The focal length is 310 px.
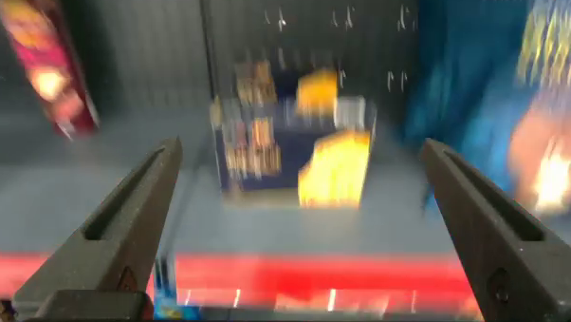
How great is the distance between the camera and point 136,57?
19.52 inches

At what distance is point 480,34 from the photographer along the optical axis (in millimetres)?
319

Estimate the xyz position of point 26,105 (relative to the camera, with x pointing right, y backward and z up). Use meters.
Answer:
(-0.454, -0.528, 0.096)

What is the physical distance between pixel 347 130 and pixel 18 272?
0.350 meters

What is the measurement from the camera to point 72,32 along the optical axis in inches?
18.49

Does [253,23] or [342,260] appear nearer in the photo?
[342,260]

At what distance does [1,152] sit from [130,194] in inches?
19.74

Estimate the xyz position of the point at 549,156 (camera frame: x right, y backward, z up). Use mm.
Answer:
(258, -302, 5)

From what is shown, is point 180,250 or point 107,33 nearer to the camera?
point 180,250

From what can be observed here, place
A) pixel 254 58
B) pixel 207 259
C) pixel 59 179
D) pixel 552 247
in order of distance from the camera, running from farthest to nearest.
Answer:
pixel 254 58 > pixel 59 179 > pixel 207 259 > pixel 552 247

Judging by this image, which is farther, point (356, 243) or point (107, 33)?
point (107, 33)

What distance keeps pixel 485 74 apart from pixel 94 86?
575 millimetres

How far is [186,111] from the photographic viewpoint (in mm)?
529

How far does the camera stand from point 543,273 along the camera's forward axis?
68 millimetres

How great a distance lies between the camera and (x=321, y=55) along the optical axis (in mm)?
514

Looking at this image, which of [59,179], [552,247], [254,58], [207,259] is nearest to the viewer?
[552,247]

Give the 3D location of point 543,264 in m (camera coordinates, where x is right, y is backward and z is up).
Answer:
(0.058, -0.070, -0.023)

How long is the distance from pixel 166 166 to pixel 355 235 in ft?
0.841

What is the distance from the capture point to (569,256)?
7.2 cm

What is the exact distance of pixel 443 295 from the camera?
304 millimetres

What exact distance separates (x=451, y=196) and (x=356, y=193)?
0.269 m

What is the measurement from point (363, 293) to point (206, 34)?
1.394ft

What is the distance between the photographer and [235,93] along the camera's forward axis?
1.709 ft
